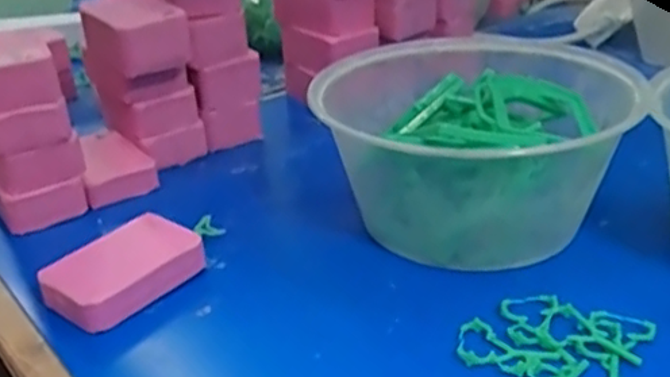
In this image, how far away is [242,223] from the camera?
1.399 ft

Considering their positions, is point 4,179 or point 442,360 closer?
point 442,360

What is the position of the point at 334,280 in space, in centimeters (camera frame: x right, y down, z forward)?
(0.0, 4.6, 37.3)

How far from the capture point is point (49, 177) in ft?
1.39

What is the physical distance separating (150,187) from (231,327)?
5.93 inches

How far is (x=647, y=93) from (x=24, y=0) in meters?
0.69

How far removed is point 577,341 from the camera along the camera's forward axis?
314mm

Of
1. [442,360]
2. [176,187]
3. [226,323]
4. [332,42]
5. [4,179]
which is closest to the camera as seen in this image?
[442,360]

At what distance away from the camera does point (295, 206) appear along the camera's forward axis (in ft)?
1.47

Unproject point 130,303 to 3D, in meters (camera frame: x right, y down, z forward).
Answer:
(-0.095, 0.053, 0.347)

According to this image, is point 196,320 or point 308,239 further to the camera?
point 308,239

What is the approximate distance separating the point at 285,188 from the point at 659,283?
0.722 feet

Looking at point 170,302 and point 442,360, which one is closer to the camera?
point 442,360

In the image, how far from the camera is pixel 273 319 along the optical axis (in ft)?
1.14

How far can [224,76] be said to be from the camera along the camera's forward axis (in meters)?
0.50

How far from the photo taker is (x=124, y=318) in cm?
34.7

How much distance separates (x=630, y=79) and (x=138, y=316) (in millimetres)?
269

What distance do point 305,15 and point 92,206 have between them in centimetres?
21.2

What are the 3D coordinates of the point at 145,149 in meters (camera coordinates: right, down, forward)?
(-0.121, -0.025, 0.478)

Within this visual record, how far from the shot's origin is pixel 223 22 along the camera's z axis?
0.48m

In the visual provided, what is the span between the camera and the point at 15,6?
81.6 centimetres

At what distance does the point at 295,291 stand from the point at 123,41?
0.18m

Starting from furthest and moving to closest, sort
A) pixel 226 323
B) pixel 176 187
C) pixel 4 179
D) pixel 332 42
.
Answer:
pixel 332 42 → pixel 176 187 → pixel 4 179 → pixel 226 323
